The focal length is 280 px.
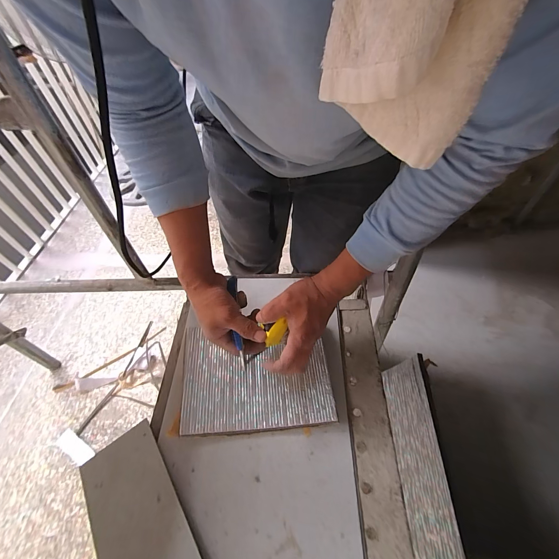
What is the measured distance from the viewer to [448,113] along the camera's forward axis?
0.509ft

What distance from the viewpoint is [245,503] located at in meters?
0.41

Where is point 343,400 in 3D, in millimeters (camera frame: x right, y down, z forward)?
(108, 205, 481)

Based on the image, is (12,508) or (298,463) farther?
(12,508)

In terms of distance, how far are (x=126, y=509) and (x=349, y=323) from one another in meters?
0.46

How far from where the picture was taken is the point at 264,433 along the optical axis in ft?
1.49

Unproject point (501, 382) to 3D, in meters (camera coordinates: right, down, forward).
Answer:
(0.712, 0.331, 0.923)

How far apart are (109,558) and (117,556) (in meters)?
0.01

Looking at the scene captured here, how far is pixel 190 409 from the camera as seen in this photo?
0.46 meters

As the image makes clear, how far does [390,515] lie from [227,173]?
0.58 metres

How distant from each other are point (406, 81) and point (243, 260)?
56.7cm

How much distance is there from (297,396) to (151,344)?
805mm

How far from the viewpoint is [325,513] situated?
40.0 centimetres

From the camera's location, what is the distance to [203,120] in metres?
0.44

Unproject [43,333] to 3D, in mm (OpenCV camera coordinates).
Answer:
(-988, 224, 1150)

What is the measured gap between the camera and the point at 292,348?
0.38 m

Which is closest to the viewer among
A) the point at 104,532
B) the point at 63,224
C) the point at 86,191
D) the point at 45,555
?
the point at 104,532

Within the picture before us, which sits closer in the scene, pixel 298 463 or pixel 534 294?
pixel 298 463

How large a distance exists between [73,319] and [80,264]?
29.7 centimetres

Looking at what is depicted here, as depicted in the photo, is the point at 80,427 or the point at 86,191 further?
the point at 80,427

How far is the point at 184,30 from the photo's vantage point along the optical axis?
0.637 feet

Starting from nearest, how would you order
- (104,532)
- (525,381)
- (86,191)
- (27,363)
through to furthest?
(104,532)
(86,191)
(525,381)
(27,363)

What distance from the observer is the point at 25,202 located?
1.39 meters
